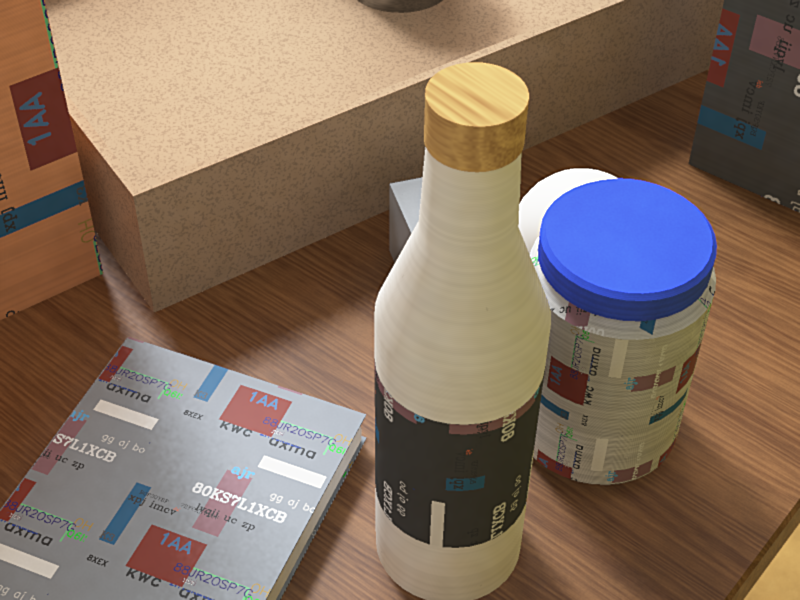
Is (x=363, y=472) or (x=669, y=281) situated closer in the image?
(x=669, y=281)

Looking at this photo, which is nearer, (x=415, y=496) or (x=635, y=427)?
(x=415, y=496)

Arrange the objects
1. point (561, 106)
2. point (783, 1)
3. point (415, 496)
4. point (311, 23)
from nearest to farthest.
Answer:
1. point (415, 496)
2. point (783, 1)
3. point (561, 106)
4. point (311, 23)

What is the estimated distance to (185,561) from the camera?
0.524 meters

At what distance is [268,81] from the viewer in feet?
2.493

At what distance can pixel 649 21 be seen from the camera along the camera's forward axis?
2.351 ft

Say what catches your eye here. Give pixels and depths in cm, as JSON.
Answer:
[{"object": "bottle", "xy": [460, 350], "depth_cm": 42.7}]

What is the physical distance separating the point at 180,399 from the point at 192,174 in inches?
3.98

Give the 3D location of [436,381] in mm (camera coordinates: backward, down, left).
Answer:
(-435, 27, -12)

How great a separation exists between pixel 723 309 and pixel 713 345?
0.025m

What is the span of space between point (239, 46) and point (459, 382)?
1.336ft

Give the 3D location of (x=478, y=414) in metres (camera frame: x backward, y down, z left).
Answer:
(-0.446, 0.038, -0.026)

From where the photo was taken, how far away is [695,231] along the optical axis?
51.0cm

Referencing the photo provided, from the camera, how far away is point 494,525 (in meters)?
0.499

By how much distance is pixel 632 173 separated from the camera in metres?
0.713

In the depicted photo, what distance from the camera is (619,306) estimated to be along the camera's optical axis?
491 mm

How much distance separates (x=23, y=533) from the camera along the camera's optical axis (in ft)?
1.747

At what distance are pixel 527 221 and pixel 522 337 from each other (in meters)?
0.185
